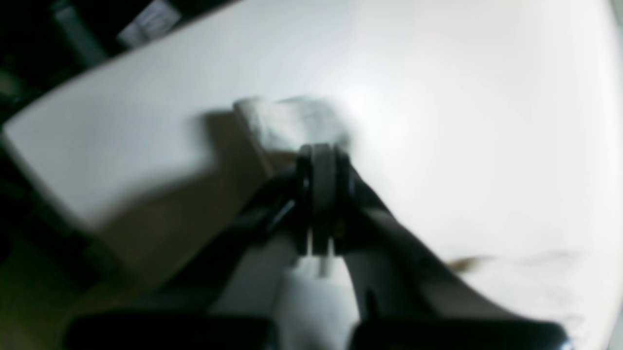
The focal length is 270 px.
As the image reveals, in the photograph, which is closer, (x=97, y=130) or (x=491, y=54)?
(x=97, y=130)

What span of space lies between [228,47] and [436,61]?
0.171 metres

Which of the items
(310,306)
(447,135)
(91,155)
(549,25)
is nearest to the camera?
(91,155)

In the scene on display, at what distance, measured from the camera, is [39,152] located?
10.6 centimetres

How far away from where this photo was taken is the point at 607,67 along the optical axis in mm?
436

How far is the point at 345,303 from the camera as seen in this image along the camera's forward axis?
0.182m

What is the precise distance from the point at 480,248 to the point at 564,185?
0.215 m

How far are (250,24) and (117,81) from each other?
0.237ft

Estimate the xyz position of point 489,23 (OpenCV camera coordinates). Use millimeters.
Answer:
(170, -152, 257)

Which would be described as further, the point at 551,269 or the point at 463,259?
the point at 551,269

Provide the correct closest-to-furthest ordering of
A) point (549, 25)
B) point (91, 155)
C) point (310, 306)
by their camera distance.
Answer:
1. point (91, 155)
2. point (310, 306)
3. point (549, 25)

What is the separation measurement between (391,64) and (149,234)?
0.188m

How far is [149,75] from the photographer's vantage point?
0.404 feet

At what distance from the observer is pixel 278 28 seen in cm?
15.2

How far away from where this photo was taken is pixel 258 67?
14.7 cm

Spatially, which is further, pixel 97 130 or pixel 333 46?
pixel 333 46

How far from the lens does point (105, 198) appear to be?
0.117 m

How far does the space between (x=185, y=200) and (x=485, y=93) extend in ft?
0.920

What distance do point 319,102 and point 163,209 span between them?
0.348 feet

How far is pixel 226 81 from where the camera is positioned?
14.0 centimetres

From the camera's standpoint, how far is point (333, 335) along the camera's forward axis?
180 mm

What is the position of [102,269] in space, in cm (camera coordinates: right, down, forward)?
(-9.4, 4.0, 11.5)

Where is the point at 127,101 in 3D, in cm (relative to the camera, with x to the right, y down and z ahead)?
(-8.6, -3.5, 11.9)
